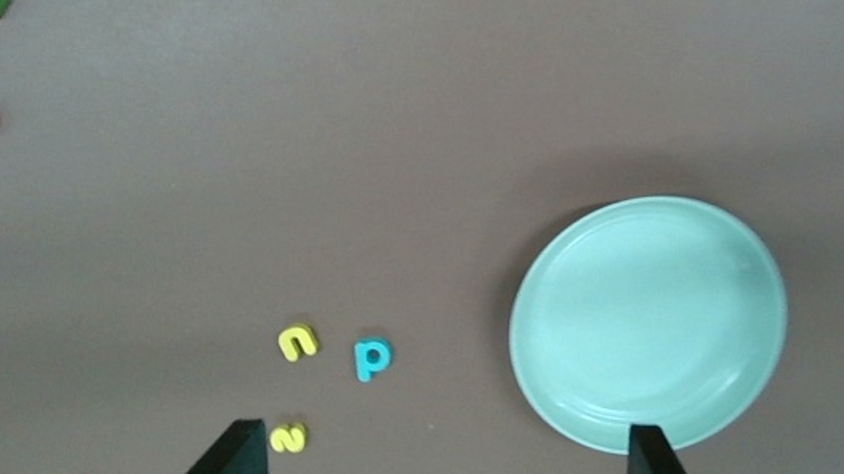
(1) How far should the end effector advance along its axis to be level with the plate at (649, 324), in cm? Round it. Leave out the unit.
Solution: 29
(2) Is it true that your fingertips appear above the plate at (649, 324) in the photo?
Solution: no
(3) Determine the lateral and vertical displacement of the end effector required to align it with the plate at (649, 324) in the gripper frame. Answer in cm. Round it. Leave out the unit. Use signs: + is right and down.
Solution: [13, 6]
